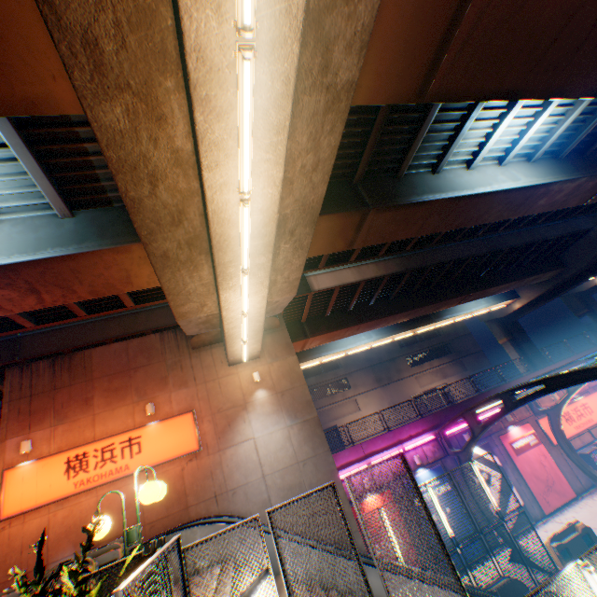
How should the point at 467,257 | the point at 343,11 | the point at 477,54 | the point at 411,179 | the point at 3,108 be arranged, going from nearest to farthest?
the point at 343,11
the point at 3,108
the point at 477,54
the point at 411,179
the point at 467,257

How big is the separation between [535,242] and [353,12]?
84.7 feet

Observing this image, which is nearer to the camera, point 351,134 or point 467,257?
point 351,134

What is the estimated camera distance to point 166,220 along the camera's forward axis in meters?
6.47

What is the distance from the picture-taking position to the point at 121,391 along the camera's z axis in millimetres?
13008

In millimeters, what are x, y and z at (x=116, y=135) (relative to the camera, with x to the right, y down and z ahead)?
(-2888, -2577, 4727)

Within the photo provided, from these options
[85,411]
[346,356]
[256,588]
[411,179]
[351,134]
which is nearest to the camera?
[256,588]

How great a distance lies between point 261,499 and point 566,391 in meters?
17.9

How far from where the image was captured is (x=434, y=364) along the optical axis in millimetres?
43969

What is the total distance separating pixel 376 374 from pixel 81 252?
39.7m

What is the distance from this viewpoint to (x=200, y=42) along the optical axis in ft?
11.8

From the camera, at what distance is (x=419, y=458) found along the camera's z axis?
56.1 feet

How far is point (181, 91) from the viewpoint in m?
4.52

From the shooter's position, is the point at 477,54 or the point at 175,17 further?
the point at 477,54

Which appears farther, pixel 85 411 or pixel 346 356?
pixel 346 356

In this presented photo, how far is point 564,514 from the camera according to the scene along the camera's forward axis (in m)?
16.7

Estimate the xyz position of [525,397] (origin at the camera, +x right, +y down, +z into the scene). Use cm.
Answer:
(913, 399, 1200)

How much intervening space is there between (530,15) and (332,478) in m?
15.3

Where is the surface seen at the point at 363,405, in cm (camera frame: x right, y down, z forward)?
(854, 1407, 3931)

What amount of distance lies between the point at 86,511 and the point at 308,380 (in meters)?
30.6

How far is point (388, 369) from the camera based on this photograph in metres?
42.4

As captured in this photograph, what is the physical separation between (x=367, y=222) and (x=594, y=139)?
12.3 metres

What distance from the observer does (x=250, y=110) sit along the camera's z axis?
4.44 metres
